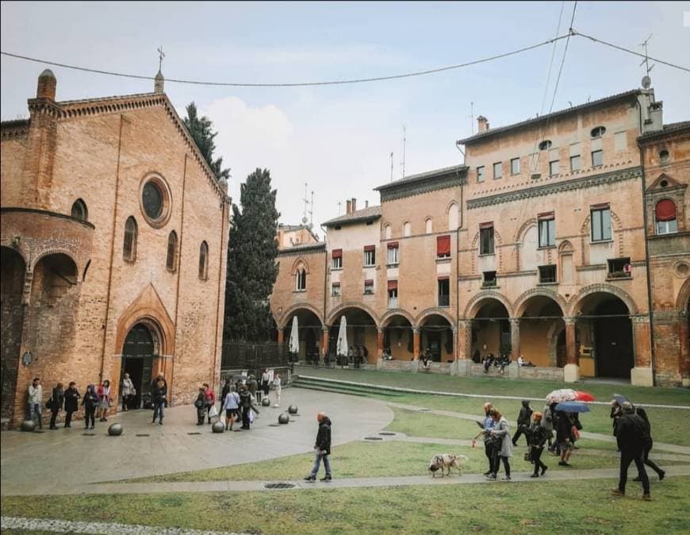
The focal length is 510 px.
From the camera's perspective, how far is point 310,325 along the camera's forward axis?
50.2 meters

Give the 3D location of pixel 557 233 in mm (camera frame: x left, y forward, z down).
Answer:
(-13452, 32594, -2137)

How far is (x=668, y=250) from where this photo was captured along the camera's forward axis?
2791cm

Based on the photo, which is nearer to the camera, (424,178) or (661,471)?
(661,471)

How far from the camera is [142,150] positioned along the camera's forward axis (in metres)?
21.6

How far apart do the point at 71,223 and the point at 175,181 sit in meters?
9.71

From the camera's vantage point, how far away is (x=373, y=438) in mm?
16344

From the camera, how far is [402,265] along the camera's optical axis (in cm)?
4109

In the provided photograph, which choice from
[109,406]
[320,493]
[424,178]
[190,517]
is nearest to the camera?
[190,517]

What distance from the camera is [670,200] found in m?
28.1

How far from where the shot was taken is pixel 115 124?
20094mm

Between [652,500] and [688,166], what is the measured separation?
947 inches

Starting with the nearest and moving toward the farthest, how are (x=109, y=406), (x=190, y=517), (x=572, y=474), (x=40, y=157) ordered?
1. (x=190, y=517)
2. (x=572, y=474)
3. (x=40, y=157)
4. (x=109, y=406)

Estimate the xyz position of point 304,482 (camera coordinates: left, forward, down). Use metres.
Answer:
(0.86, 10.85, 4.53)

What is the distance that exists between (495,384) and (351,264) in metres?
18.0

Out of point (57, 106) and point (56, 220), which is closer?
point (56, 220)

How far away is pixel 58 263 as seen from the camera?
46.2 ft

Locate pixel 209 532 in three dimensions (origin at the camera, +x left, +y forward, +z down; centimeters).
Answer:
(192, 729, 375)

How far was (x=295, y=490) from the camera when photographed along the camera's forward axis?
10078mm

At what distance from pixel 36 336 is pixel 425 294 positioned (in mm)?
32017

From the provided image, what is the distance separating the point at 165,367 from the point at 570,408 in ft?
55.8

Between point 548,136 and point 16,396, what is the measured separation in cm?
3235

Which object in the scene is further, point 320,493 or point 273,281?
point 273,281
